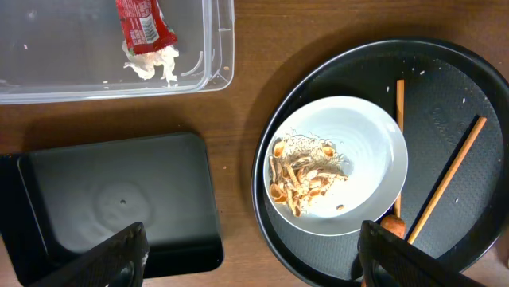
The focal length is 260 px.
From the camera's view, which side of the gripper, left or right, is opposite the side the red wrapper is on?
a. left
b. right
b. right
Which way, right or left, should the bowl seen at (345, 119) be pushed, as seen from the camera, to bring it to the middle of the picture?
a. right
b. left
b. left
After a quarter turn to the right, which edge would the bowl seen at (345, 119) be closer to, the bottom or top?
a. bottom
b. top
a. bottom
